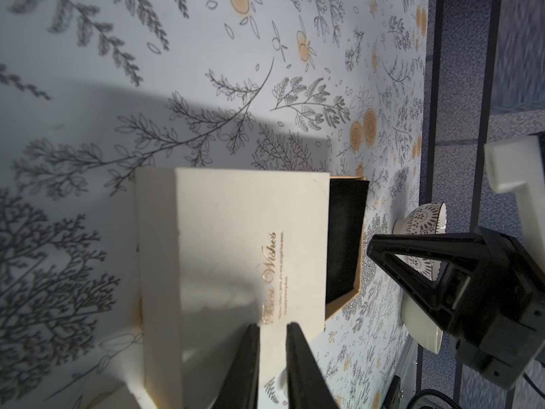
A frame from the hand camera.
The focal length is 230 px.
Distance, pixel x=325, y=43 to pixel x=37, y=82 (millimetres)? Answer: 180 millimetres
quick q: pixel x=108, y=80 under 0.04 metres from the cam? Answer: No
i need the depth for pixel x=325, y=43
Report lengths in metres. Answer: 0.181 metres
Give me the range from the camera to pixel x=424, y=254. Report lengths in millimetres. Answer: 188 millimetres
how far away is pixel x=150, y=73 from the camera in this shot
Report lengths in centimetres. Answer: 9.0 centimetres
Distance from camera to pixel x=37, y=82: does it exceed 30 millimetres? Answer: Yes
